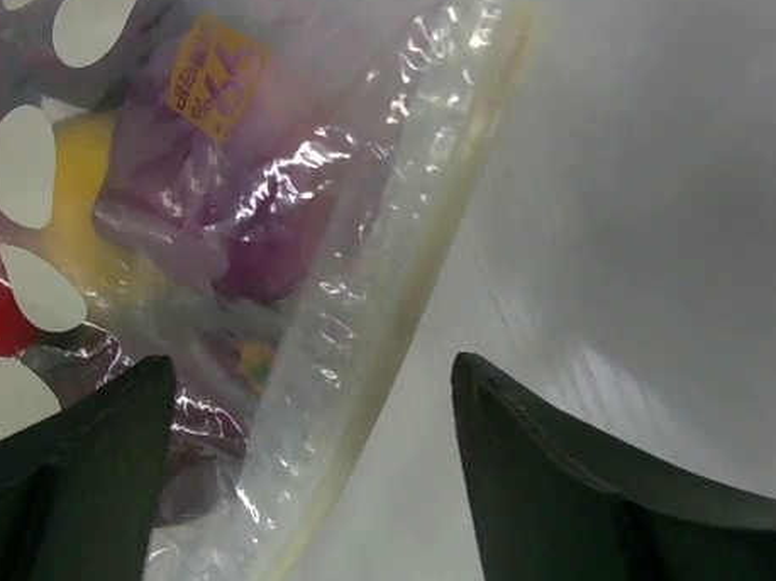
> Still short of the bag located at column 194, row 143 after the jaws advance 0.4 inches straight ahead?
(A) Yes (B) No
(A)
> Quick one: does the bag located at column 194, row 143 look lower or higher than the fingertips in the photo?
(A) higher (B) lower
(A)
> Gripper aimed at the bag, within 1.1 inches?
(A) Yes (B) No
(B)
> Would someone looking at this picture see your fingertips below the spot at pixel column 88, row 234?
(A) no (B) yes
(B)
